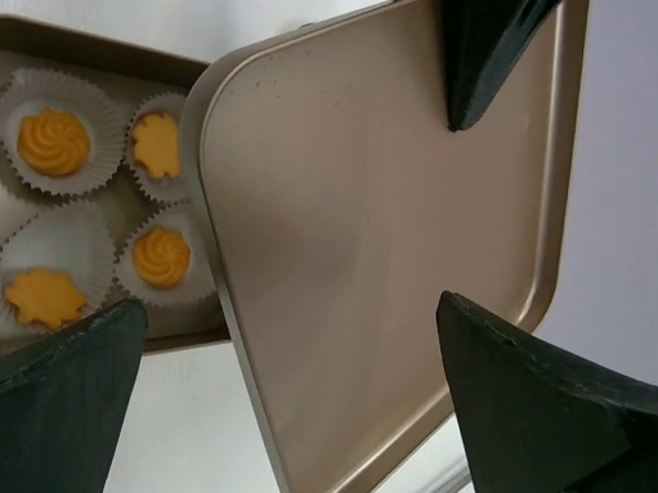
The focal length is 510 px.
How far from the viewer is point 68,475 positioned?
100mm

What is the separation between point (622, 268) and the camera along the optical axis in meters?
0.541

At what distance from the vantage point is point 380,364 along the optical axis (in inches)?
8.17

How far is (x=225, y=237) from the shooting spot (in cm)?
13.0

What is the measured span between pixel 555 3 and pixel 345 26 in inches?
2.91

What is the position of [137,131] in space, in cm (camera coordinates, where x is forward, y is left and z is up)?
(33.1, 12.7, 7.6)

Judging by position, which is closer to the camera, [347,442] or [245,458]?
[347,442]

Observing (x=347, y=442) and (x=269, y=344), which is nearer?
(x=269, y=344)

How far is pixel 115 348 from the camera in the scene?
12.3 centimetres

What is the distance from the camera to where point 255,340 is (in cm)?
15.1

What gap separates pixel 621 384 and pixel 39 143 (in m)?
0.316

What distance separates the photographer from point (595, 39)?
55.4 centimetres

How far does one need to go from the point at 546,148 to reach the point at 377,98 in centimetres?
13.5

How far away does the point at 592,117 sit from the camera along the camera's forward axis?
558mm

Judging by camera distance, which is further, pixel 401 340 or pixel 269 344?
pixel 401 340

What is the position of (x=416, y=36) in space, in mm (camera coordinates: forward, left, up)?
(160, -27, 66)

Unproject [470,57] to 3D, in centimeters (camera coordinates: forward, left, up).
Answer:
(16.5, -4.6, 6.1)

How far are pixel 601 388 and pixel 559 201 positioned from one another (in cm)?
20.7

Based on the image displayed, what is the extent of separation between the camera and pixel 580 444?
73 millimetres

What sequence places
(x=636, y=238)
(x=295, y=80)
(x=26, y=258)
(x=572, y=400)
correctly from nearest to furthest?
1. (x=572, y=400)
2. (x=295, y=80)
3. (x=26, y=258)
4. (x=636, y=238)

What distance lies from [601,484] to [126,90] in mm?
348

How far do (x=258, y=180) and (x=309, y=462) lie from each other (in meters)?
0.116

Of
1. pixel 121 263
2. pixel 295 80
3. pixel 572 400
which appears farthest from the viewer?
pixel 121 263
